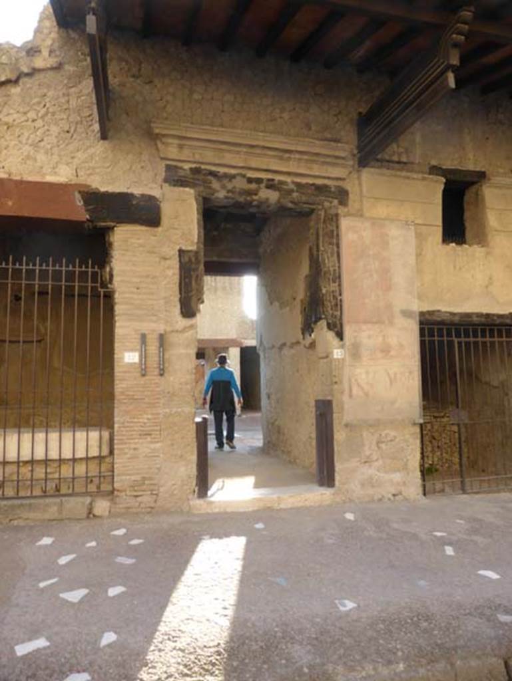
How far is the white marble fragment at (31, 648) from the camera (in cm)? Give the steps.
Edges: (14, 652), (47, 640)
Physical size: about 17.6 cm
Apparent size = sqrt((47 - 14)^2 + (652 - 640)^2) = 35 px
Focal length: about 490 px
Depth = focal length * physical size / apparent size = 490 * 17.6 / 35 = 246.4 cm
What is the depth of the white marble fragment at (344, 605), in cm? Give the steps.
Edges: (335, 605), (357, 605)
Physical size: about 12.7 cm
Apparent size = 357 - 335 = 22 px
Depth = focal length * physical size / apparent size = 490 * 12.7 / 22 = 282.9 cm
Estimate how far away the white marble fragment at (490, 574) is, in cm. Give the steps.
Edges: (478, 571), (500, 578)
Physical size: about 16.2 cm
Apparent size = sqrt((500 - 478)^2 + (578 - 571)^2) = 23 px
Depth = focal length * physical size / apparent size = 490 * 16.2 / 23 = 345.1 cm
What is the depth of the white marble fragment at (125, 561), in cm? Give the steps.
Edges: (114, 559), (135, 563)
Physical size: about 16.0 cm
Apparent size = sqrt((135 - 114)^2 + (563 - 559)^2) = 21 px
Depth = focal length * physical size / apparent size = 490 * 16.0 / 21 = 373.3 cm
